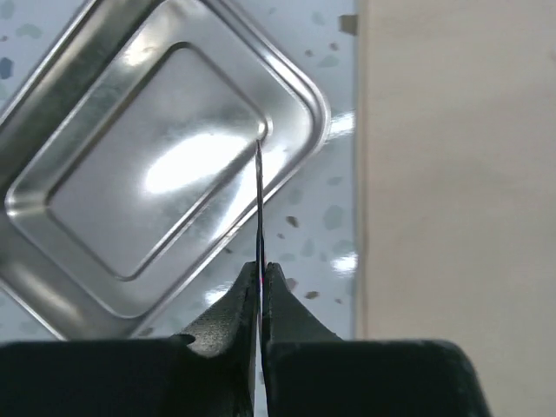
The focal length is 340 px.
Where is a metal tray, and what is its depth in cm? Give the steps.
Pixel: (128, 135)
Edges: (4, 285), (251, 23)
Size in pixels = √((251 − 4)² + (285 − 23)²) = 360 px
Real size ≈ 24.4 cm
Depth = focal length × real size / size in pixels = 340 × 24.4 / 360 = 23.0 cm
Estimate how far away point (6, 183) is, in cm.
25.0
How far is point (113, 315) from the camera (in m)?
0.272
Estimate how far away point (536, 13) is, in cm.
21.6
